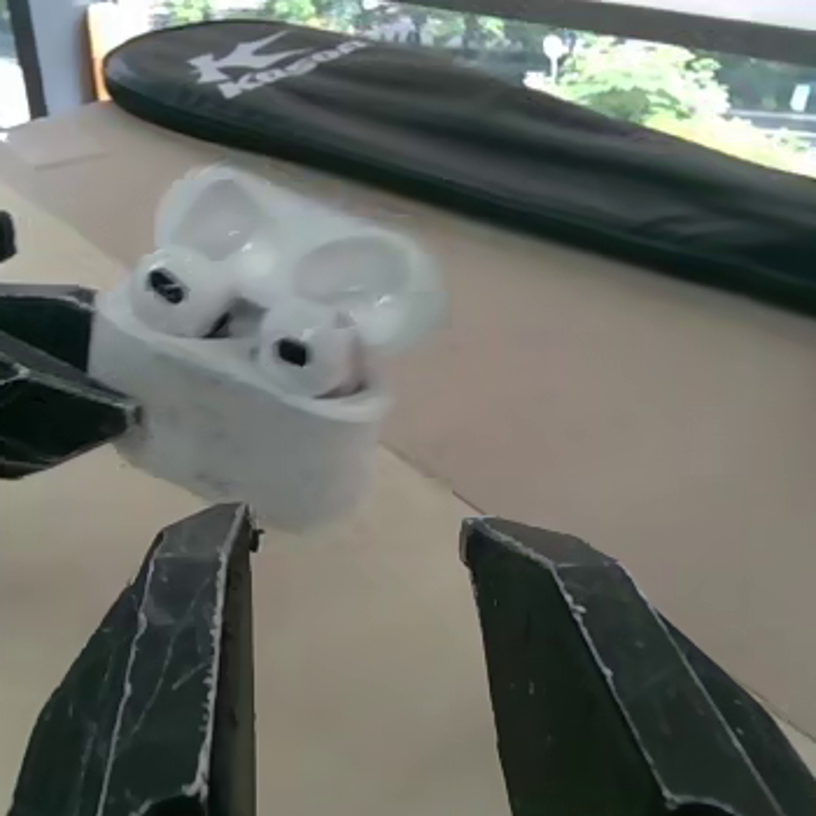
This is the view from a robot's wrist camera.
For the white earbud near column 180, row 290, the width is 1.9 centimeters.
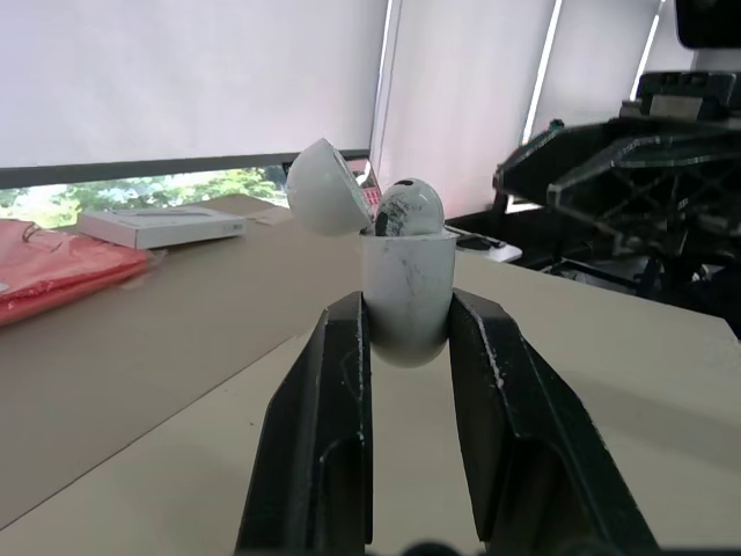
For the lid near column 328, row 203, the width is 1.5 centimeters.
